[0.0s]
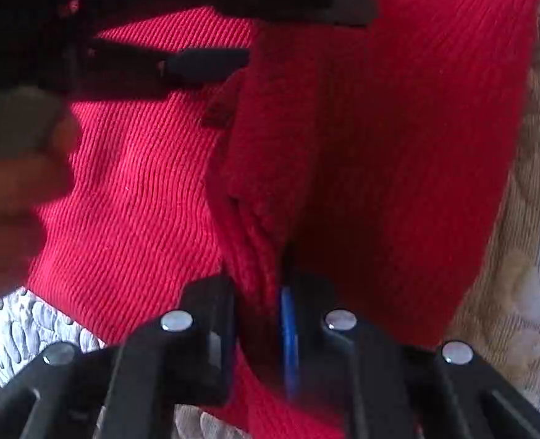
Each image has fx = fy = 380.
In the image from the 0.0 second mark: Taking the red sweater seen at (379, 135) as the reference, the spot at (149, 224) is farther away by 6.3 centimeters.
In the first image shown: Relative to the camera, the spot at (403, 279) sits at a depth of 12.6 centimeters.
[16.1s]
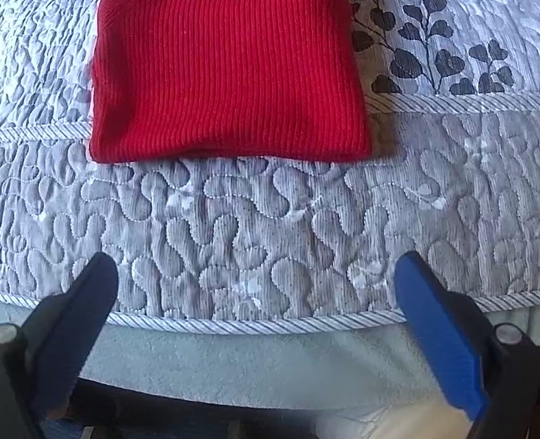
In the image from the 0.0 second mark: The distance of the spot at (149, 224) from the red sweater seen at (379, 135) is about 12.6 centimeters.
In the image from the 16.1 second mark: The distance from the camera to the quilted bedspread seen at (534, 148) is 23.6 centimeters.
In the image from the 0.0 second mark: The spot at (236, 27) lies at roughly 18.4 centimeters from the camera.
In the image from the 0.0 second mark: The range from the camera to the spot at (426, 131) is 12.7 centimeters.
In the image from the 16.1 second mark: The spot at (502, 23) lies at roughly 26.1 centimeters from the camera.
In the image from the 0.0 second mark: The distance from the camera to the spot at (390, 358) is 6.9 centimeters.
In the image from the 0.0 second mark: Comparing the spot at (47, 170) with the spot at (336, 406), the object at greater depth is the spot at (47, 170).
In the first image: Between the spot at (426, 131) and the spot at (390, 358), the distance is 8.9 centimeters.
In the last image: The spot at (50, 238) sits 27.1 centimeters from the camera.
